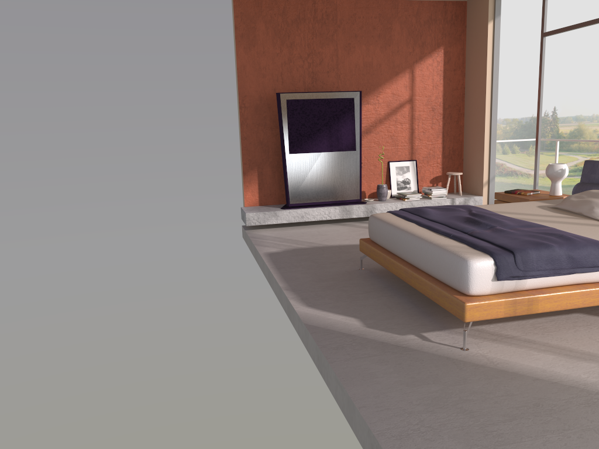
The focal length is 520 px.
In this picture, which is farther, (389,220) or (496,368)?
(389,220)

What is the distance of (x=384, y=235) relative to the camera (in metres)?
4.51

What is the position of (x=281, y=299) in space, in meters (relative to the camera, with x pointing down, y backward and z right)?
(0.68, -4.66, -0.17)

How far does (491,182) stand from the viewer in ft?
25.2

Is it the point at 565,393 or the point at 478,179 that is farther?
the point at 478,179

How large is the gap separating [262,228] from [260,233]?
36cm

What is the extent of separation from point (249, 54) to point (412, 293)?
442 cm

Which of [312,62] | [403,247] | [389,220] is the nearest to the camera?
[403,247]

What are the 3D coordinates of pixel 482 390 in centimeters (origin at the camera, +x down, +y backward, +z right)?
(88, -275, 97)

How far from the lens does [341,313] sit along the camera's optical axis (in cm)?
393

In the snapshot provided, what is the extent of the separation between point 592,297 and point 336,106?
457 cm

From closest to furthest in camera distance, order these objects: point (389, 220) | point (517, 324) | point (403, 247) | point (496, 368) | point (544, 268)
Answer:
point (496, 368), point (544, 268), point (517, 324), point (403, 247), point (389, 220)

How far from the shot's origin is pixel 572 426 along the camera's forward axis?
2.40 m

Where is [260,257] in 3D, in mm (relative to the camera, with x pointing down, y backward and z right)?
(371, -5820, -436)

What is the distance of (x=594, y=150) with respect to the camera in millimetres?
21618

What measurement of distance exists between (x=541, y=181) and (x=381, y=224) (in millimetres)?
20773

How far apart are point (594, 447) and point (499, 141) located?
6.05 m

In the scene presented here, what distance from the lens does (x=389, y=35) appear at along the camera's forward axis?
24.9ft

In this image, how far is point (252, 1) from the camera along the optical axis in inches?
279

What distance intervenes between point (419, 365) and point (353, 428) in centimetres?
59

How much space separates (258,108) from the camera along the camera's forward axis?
24.1ft

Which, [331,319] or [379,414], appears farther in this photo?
[331,319]

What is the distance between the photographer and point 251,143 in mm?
7418
